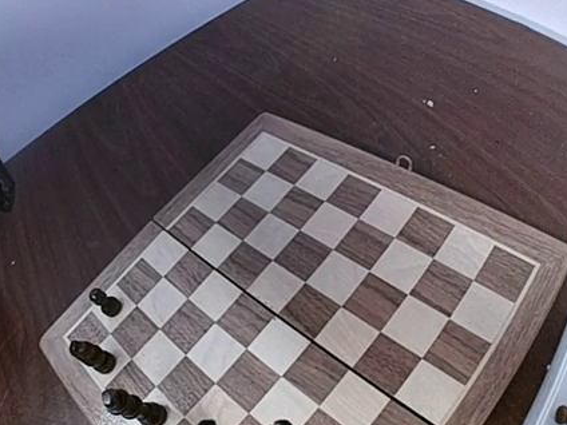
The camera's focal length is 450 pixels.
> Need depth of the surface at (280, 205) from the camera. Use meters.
The surface at (280, 205) sits about 0.342 meters away.
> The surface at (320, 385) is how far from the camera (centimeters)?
25.4 centimeters from the camera.
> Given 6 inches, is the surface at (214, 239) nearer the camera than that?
Nope
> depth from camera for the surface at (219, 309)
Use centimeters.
The surface at (219, 309) sits about 30.2 centimeters away.
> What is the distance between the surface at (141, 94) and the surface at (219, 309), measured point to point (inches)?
My estimate is 13.8 inches.
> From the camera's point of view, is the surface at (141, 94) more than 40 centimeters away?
Yep
